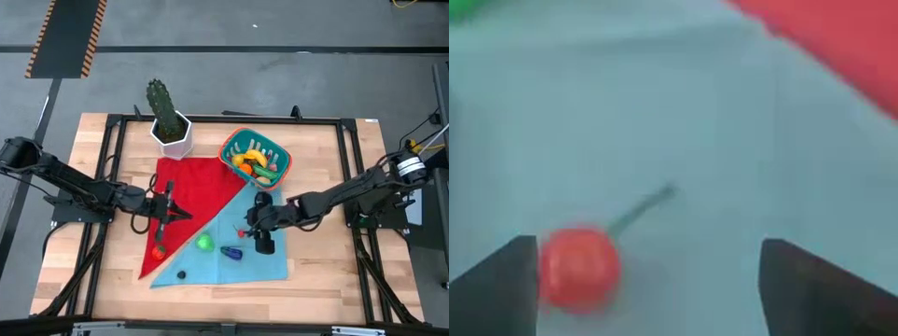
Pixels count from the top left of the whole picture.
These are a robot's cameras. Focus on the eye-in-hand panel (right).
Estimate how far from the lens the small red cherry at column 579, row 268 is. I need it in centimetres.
14.7
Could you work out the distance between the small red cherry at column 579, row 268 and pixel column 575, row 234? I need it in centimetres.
1.2
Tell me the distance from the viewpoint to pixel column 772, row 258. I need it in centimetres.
10.9
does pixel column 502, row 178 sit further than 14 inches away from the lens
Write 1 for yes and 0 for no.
0
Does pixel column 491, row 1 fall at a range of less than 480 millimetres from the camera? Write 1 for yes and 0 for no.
1
